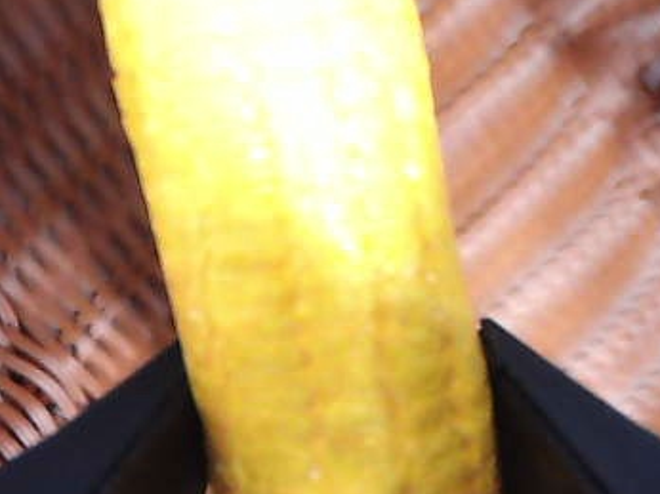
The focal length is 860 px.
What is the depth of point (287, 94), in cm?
9.5
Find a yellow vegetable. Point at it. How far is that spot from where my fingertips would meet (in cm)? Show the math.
Where the fingertips would meet: at (347, 349), depth ≈ 13.3 cm
Yellow vegetable: at (294, 174), depth ≈ 9.5 cm
Ahead = object depth - fingertip depth = 9.5 - 13.3 = -3.8 cm
Right of the fingertips ≈ -0.6 cm
Down from the fingertips ≈ -2.7 cm
Straight-line distance = sqrt(ahead^2 + right^2 + down^2) = sqrt((-3.8)^2 + (-0.6)^2 + (-2.7)^2) = 4.7 cm
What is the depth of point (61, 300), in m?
0.197
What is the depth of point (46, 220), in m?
0.196
